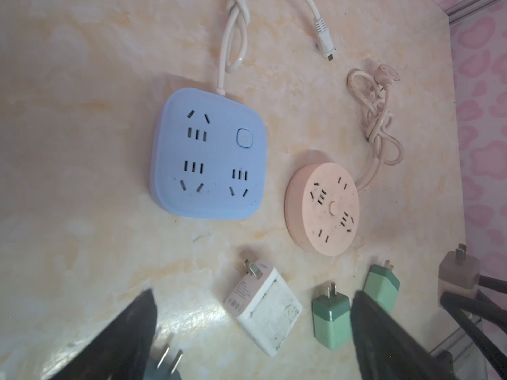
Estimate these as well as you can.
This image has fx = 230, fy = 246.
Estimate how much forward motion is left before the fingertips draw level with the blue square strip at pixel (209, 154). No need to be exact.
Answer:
11 cm
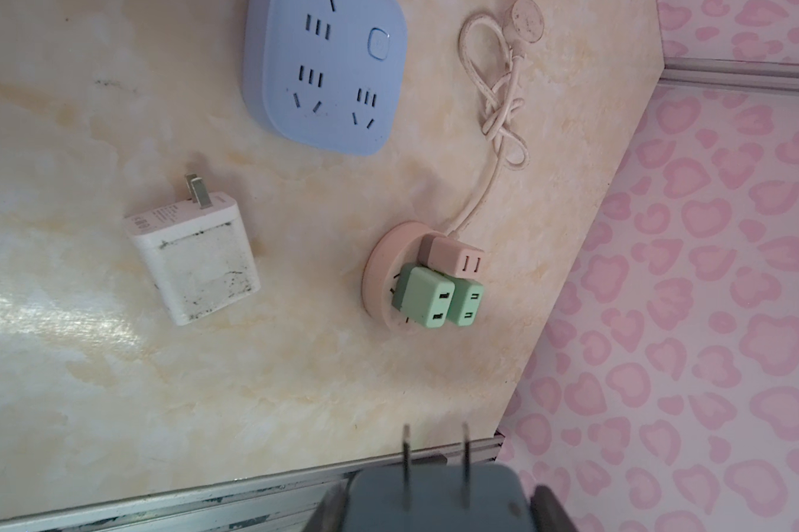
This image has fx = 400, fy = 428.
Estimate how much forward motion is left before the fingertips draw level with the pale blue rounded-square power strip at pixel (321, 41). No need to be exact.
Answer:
20 cm
